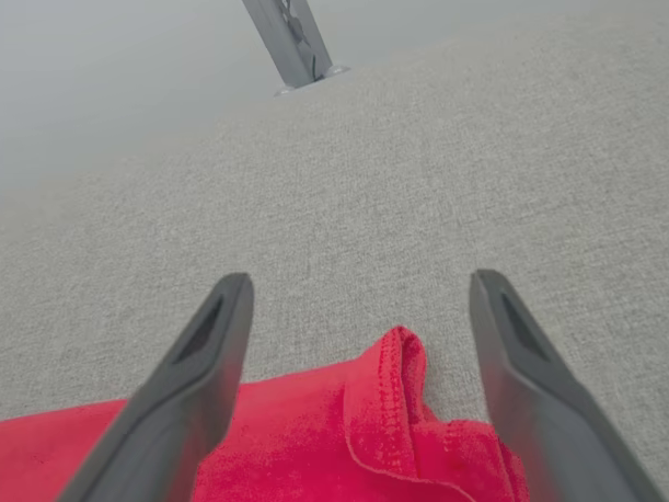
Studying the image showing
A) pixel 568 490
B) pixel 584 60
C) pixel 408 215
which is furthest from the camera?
pixel 584 60

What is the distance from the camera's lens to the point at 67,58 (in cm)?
68.5

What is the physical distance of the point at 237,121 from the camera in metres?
0.41

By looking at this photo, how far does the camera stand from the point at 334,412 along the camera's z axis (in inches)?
7.26

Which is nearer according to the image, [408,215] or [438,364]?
[438,364]

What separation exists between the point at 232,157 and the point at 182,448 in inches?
12.18

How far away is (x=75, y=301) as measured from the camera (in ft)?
1.02

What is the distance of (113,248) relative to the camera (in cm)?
33.5

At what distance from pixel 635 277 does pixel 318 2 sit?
0.57 m

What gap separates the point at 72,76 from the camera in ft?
2.31

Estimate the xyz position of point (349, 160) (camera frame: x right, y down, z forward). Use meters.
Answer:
(0.009, -0.052, 0.305)

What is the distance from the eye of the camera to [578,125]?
0.833ft

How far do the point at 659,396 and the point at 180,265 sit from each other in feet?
0.74

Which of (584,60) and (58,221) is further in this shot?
(58,221)

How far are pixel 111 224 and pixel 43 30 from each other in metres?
0.45

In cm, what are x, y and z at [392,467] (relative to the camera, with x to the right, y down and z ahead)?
(1.7, 6.2, 16.3)

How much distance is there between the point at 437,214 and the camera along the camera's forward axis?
247mm

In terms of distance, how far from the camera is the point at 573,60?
30.0 centimetres

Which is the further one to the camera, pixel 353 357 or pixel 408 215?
pixel 408 215

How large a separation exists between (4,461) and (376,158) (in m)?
0.22

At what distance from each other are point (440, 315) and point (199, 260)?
140 millimetres

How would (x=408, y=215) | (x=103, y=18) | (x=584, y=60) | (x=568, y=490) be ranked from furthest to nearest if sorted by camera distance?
(x=103, y=18)
(x=584, y=60)
(x=408, y=215)
(x=568, y=490)

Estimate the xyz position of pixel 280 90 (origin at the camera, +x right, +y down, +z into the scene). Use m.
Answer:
(-0.072, -0.218, 0.720)
